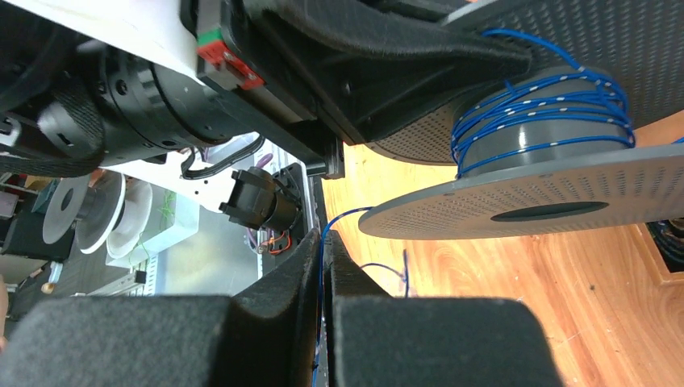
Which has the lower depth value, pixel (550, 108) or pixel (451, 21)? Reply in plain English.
Going with pixel (451, 21).
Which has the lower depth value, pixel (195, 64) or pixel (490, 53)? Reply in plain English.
Going with pixel (195, 64).
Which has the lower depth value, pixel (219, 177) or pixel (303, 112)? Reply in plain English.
Going with pixel (303, 112).
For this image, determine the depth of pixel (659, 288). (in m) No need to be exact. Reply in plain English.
Maybe 0.32 m.
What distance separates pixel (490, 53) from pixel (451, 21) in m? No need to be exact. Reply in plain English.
roughly 0.02 m
